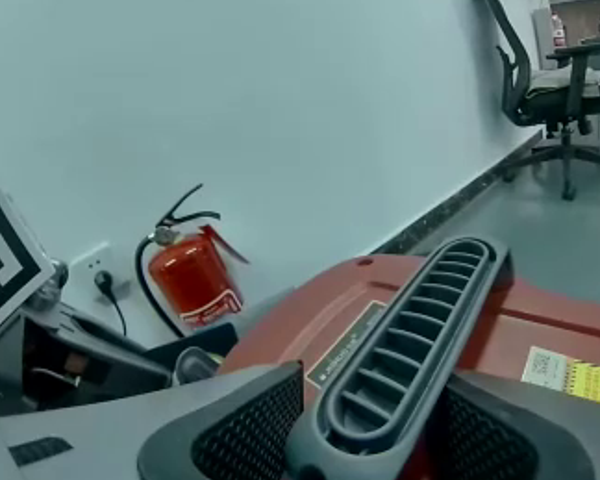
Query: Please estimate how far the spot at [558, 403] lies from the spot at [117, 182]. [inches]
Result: 25.8
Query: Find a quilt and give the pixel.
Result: Not in frame
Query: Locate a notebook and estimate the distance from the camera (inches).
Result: Can't see any notebook
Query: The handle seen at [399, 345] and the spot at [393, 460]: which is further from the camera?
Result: handle seen at [399, 345]
